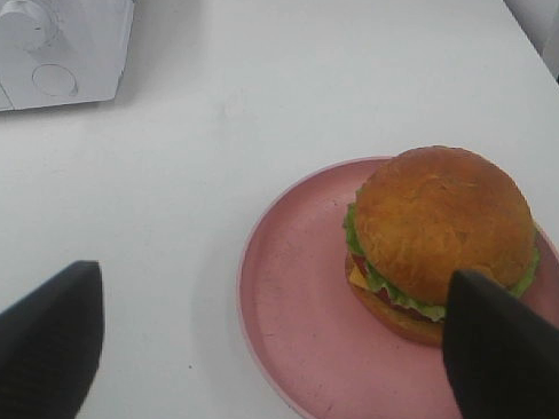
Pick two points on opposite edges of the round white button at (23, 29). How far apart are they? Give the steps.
Actual size ≈ 3.5 cm
Edges: (16, 44), (36, 4)
Size in the image = √((36 − 16)² + (44 − 4)²) = 45 px
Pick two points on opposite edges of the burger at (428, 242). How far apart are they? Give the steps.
Actual size ≈ 11.4 cm
Edges: (352, 288), (518, 189)
Size in the image = √((518 − 352)² + (288 − 189)²) = 193 px
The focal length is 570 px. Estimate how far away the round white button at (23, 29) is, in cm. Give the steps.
Distance = focal length × actual size ÷ size in the image = 570 × 3.5 ÷ 45 = 44.3 cm
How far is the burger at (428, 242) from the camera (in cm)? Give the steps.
Distance = focal length × actual size ÷ size in the image = 570 × 11.4 ÷ 193 = 33.7 cm
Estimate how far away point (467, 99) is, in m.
0.497
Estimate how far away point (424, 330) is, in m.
0.344
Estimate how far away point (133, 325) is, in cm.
39.4
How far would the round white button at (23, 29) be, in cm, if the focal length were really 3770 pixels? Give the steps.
Distance = focal length × actual size ÷ size in the image = 3770 × 3.5 ÷ 45 = 293.2 cm
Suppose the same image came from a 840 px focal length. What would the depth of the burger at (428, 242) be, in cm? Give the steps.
Distance = focal length × actual size ÷ size in the image = 840 × 11.4 ÷ 193 = 49.6 cm
